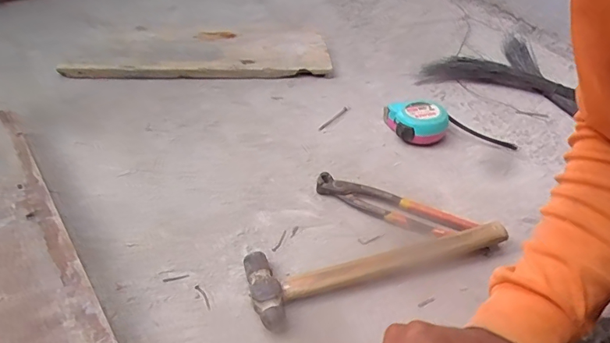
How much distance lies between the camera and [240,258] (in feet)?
1.63

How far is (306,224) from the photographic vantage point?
0.53m

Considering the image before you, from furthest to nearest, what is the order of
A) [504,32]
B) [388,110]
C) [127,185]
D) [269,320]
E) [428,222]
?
[504,32]
[388,110]
[127,185]
[428,222]
[269,320]

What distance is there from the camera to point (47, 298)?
0.40m

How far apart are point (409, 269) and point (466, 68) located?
48.6cm

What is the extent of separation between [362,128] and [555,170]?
277mm

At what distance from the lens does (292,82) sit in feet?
2.54

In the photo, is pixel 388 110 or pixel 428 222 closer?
pixel 428 222

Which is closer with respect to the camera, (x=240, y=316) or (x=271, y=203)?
(x=240, y=316)

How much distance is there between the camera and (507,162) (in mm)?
640

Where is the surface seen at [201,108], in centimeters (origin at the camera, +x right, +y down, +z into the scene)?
(-16.4, -9.9, 70.4)

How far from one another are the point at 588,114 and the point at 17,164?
0.59m

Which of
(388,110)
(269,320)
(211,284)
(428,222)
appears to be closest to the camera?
(269,320)

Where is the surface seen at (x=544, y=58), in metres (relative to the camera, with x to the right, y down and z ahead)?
(0.477, -0.224, 0.885)

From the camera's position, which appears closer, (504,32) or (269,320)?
(269,320)

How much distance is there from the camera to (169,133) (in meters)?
0.66

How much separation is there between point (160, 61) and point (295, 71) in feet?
0.81

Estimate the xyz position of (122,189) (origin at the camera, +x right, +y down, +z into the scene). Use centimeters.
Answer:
(-23.8, 2.3, 58.0)

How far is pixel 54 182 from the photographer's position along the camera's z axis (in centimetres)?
55.8

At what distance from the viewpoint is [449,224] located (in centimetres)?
51.9

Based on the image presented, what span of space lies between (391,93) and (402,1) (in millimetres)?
405

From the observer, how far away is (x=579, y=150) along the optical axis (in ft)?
1.18

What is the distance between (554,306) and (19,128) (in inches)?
25.16
